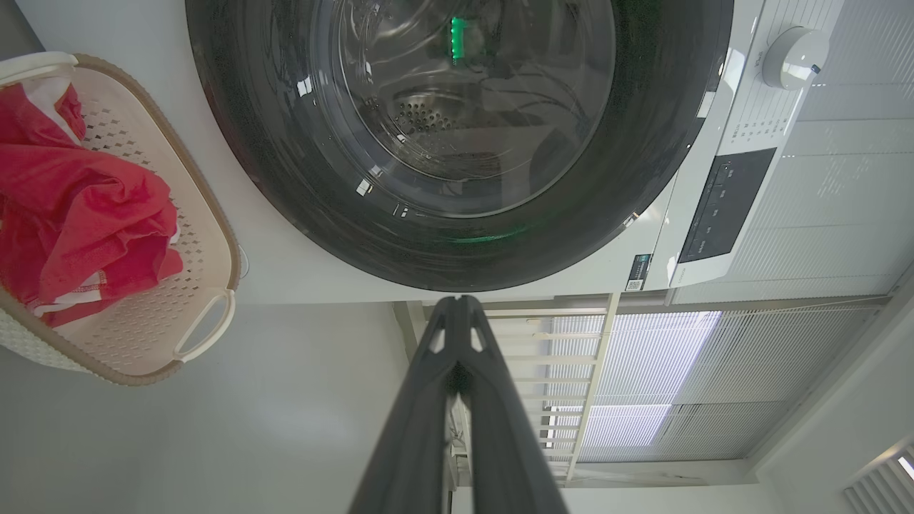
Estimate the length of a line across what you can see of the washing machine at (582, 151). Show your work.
Real size ≈ 57.7 cm
Edge pixels: (232, 151), (779, 151)
Size in pixels = 779 − 232 = 547 px
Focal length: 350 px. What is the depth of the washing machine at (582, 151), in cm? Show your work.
Distance from the camera = focal length × real size ÷ size in pixels = 350 × 57.7 ÷ 547 = 36.9 cm
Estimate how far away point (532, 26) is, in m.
0.327
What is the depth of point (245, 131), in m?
0.336
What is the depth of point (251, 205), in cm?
42.5
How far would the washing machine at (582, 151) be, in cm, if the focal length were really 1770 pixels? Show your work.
Distance from the camera = focal length × real size ÷ size in pixels = 1770 × 57.7 ÷ 547 = 186.7 cm
